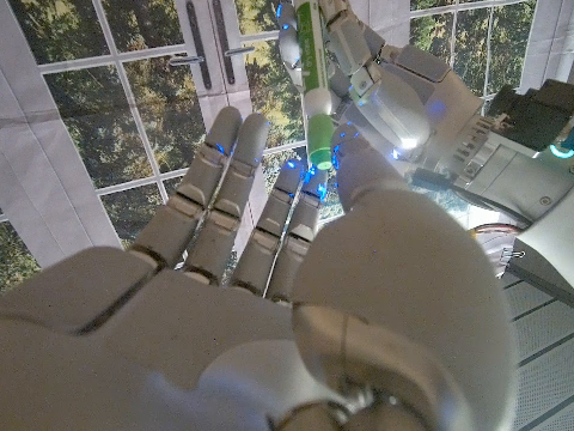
Distance of the spot at pixel <466, 52> from the lens? No need to be exact. Reply in plain English.
About 0.68m.
Which of the spot at pixel <396, 28> and the spot at pixel <568, 347> is at the greater distance from the camera? Reply in plain English.
I'd go with the spot at pixel <568, 347>.
Camera-to-spot at pixel <307, 34> range? No need to be exact. Reply in plain English.
Around 0.18m.
